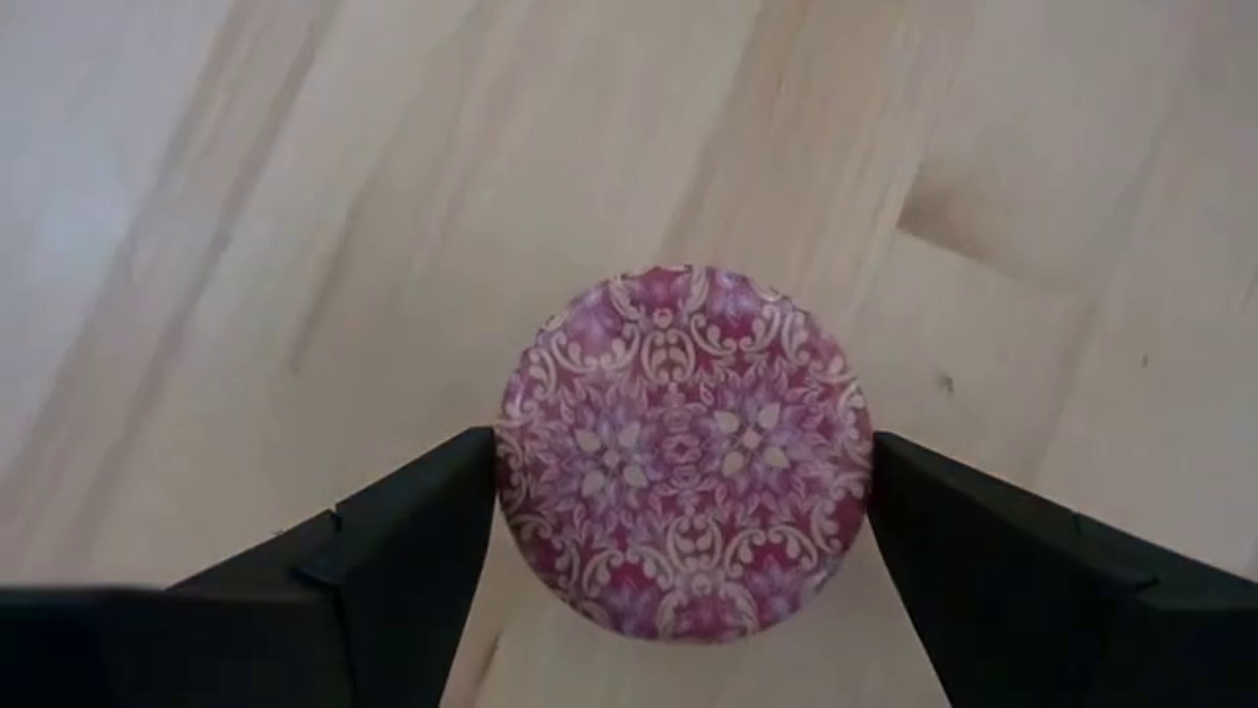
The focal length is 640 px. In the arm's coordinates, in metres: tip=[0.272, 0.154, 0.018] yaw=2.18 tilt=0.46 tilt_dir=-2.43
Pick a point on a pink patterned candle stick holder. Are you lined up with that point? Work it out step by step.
Pink patterned candle stick holder: pixel (685, 394)
Going straight down, the gripper lands at: (688, 460)
Gap right in the picture ≈ 0.000 m
Gap up in the picture ≈ 0.010 m
Picture right, in the arm's axes = (cos(yaw), sin(yaw)) = (cos(2.18), sin(2.18)) = (-0.572, 0.820)
Picture up, in the arm's axes = (-sin(yaw), cos(yaw)) = (-0.820, -0.572)
Move = gap right × picture right + gap up × picture up = 0.000 × (-0.572, 0.820) + 0.010 × (-0.820, -0.572) = (-0.008, -0.006) m
New position = tip + move = (0.272, 0.154) + (-0.008, -0.006) = (0.264, 0.148) m
Distance to move = √((-0.008)² + (-0.006)²) = 0.010 m
Lined up (within 0.02 m)? 0.010 < 0.02, so yes
